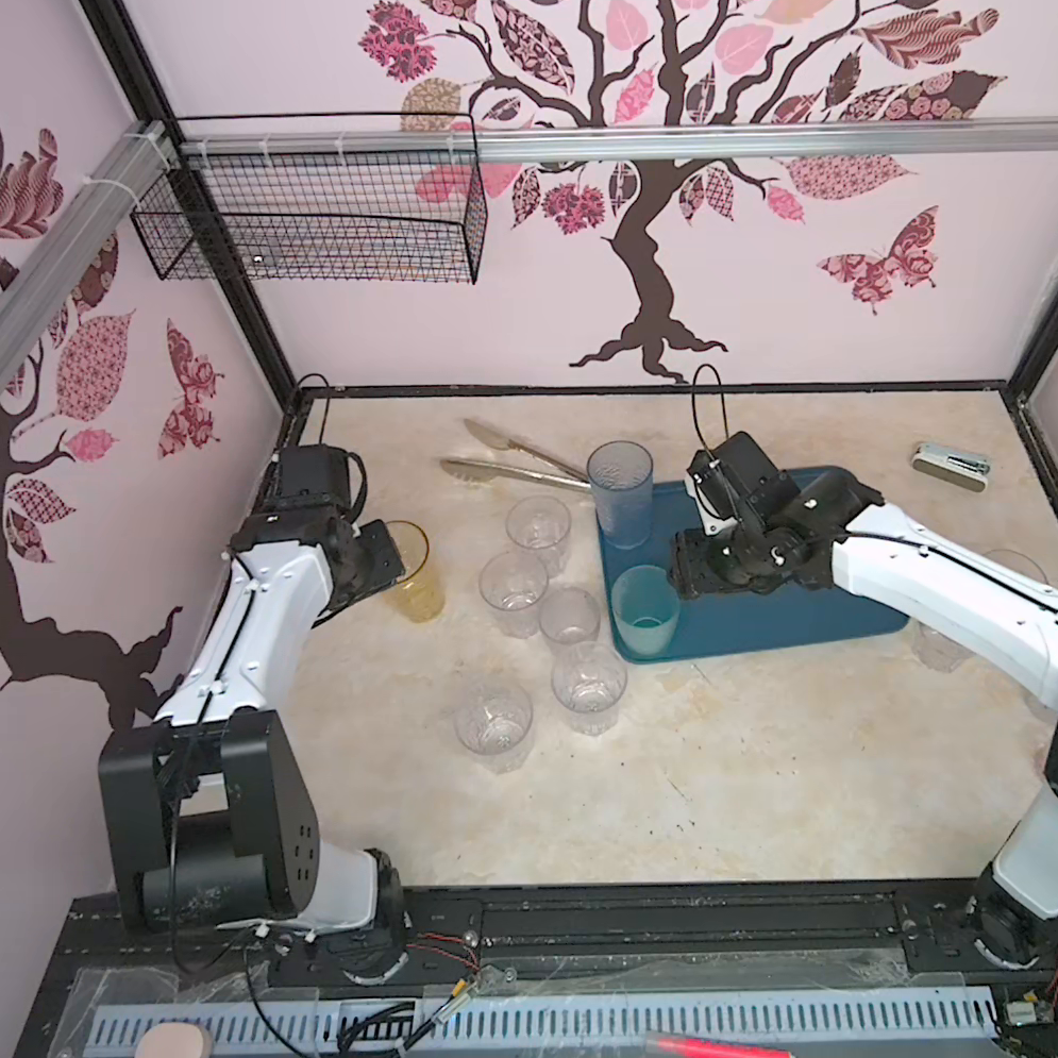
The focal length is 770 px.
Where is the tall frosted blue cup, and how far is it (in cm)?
(621, 471), 101.2 cm
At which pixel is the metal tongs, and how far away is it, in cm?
(524, 462), 113.7 cm
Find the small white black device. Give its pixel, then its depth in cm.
(969, 471), 110.7 cm
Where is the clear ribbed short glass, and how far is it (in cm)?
(493, 720), 88.6 cm
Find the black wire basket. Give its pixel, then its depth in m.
(403, 218), 0.822 m
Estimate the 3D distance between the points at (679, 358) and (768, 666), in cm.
51.1
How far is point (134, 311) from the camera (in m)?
0.89
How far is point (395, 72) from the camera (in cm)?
88.7
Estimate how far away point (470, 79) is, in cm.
89.6
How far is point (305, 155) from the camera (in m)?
0.93
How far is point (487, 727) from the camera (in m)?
0.88
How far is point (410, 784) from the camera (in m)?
0.86
